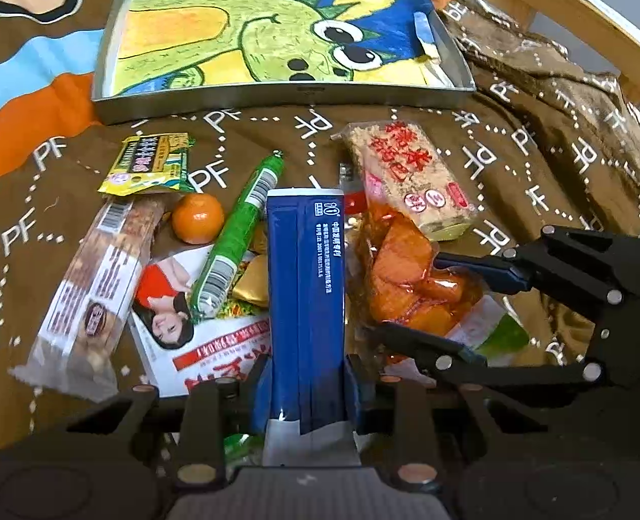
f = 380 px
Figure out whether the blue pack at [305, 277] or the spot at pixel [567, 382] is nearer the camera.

the spot at pixel [567, 382]

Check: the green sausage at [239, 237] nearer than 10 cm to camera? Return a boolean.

false

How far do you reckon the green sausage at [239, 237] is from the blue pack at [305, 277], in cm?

~7.7 cm

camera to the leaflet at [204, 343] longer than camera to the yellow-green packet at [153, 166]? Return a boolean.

false

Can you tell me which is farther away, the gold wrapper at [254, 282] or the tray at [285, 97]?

the tray

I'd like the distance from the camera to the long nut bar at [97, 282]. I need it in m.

~0.163 m

